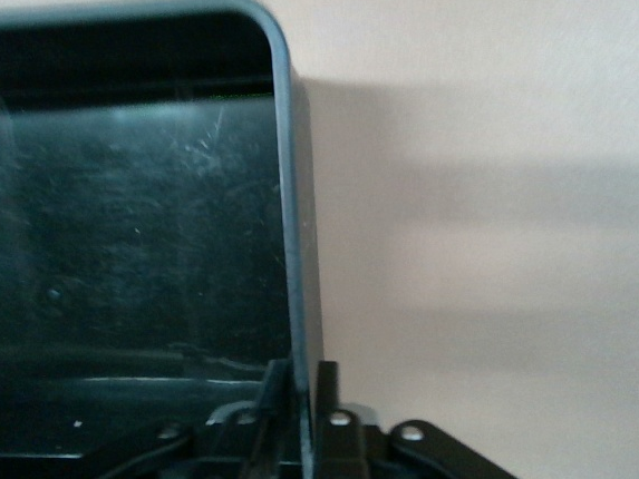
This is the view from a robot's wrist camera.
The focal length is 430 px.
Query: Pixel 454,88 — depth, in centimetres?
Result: Depth: 20 centimetres.
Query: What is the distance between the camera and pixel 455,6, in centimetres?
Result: About 19 centimetres from the camera.
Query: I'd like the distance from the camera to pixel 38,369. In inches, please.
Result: That's 10 inches.
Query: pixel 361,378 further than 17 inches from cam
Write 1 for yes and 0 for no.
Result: 0
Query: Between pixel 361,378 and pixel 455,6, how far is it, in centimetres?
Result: About 19 centimetres apart.
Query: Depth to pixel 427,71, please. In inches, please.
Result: 8 inches.
